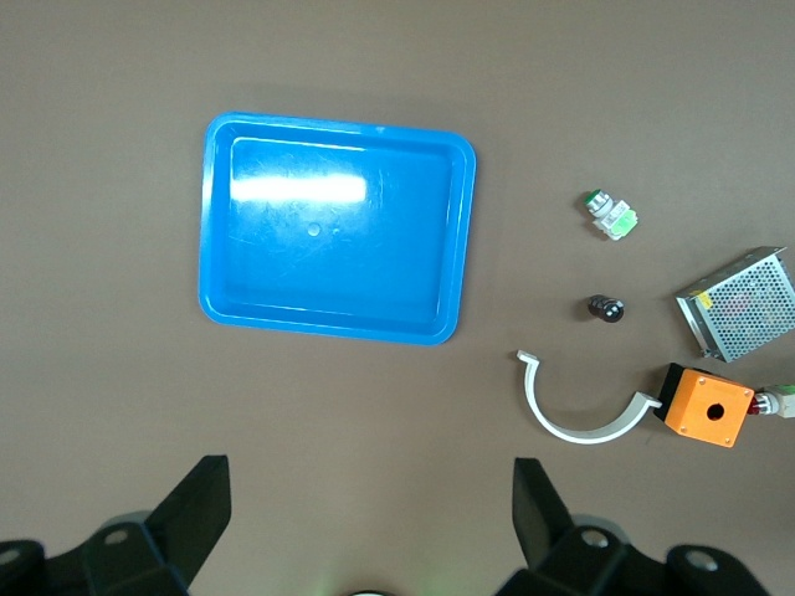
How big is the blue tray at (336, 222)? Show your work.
True size: about 33.1 cm
Edge pixels: (201, 215), (465, 241)
Apparent size = sqrt((465 - 201)^2 + (241 - 215)^2) = 265 px
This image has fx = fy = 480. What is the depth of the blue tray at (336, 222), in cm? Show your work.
Depth = focal length * true size / apparent size = 480 * 33.1 / 265 = 60.0 cm
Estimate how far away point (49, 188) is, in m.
0.624
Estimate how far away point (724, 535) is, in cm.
67.6
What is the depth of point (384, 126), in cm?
60.2
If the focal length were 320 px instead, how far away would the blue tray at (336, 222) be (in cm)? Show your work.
Depth = focal length * true size / apparent size = 320 * 33.1 / 265 = 40.0 cm
